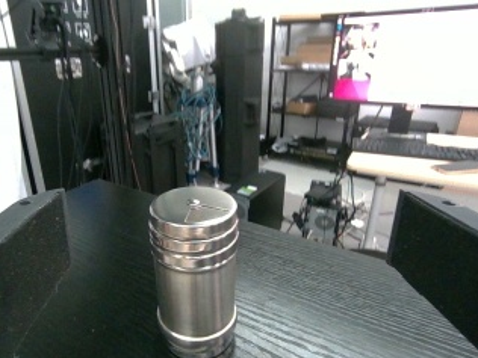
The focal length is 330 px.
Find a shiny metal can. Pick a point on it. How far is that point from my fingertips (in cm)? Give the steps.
Where the fingertips would meet: at (224, 199), depth ≈ 11.2 cm
Shiny metal can: at (192, 212), depth ≈ 14.8 cm
Forward = object depth − fingertip depth = 14.8 − 11.2 = 3.6 cm
Right of the fingertips ≈ -1.1 cm
Down from the fingertips ≈ 0.8 cm
Distance = √(forward² + right² + down²) = √(3.6² + (-1.1)² + 0.8²) = 3.8 cm
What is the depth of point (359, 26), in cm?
131.9
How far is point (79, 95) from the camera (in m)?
1.97
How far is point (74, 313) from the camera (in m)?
0.20
